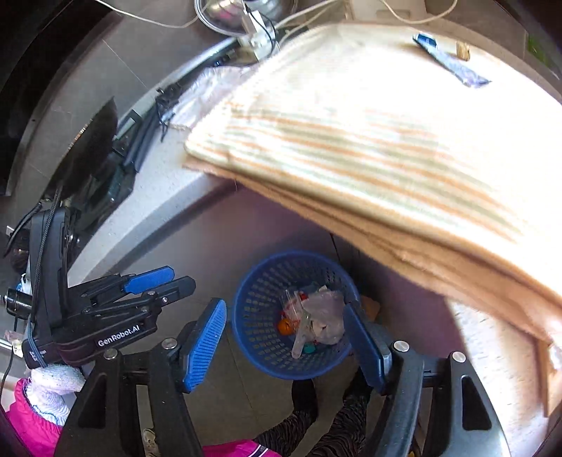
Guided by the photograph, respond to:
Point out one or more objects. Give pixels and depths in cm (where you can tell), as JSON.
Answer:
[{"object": "striped beige cloth", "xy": [351, 140], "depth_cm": 15.5}, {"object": "blue plastic basket", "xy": [250, 316], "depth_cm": 46.9}, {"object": "blue wrapper", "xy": [451, 62]}]

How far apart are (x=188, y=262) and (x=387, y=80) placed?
1.422ft

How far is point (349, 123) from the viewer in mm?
160

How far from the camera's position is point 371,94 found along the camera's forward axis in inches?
6.51

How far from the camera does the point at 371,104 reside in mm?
160

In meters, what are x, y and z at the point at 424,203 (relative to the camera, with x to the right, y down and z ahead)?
(0.090, -0.026, 0.116)

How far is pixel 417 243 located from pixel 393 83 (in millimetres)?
182

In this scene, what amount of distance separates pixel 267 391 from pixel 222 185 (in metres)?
0.952

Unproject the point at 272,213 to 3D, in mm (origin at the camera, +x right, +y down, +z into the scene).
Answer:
(-18, -52, 373)

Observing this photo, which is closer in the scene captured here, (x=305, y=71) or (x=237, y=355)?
(x=305, y=71)

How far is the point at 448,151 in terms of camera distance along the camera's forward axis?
0.112 metres

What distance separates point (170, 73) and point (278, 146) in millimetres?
642

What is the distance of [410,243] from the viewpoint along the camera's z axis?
12.2 cm

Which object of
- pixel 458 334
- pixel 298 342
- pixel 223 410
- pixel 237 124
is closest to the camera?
pixel 458 334

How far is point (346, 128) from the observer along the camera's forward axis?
16.0 cm

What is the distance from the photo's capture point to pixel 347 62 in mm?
205

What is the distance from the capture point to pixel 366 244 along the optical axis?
0.152 meters

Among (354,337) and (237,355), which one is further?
(237,355)
